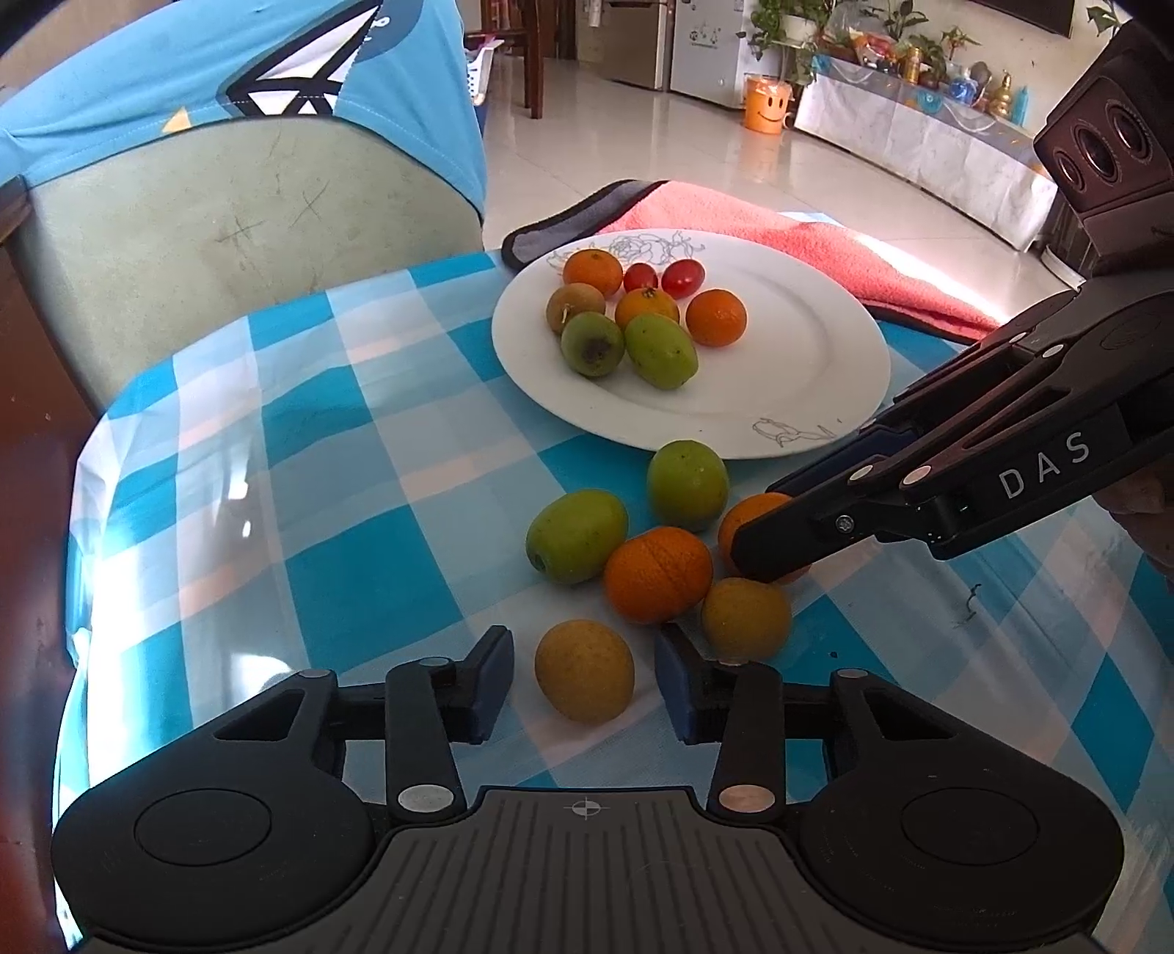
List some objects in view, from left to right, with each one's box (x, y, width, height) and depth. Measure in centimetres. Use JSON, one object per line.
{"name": "white plate", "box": [492, 230, 399, 229], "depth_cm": 25.2}
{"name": "green fruit", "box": [525, 489, 103, 96], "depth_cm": 16.9}
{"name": "brown round fruit", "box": [534, 620, 101, 105], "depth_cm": 14.5}
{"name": "brown round fruit", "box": [545, 283, 61, 52], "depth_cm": 24.9}
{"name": "green fruit", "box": [561, 312, 63, 66], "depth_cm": 22.9}
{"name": "pink towel", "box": [602, 181, 397, 160], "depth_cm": 30.1}
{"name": "green fruit", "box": [624, 314, 75, 76], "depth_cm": 22.4}
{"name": "red cherry tomato", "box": [624, 263, 34, 29], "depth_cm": 27.7}
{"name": "green fruit", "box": [646, 440, 84, 92], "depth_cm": 18.0}
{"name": "red cherry tomato", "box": [661, 259, 44, 40], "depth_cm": 27.7}
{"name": "brown round fruit", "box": [701, 578, 91, 84], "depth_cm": 15.1}
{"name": "orange bucket", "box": [743, 76, 49, 59], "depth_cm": 173.8}

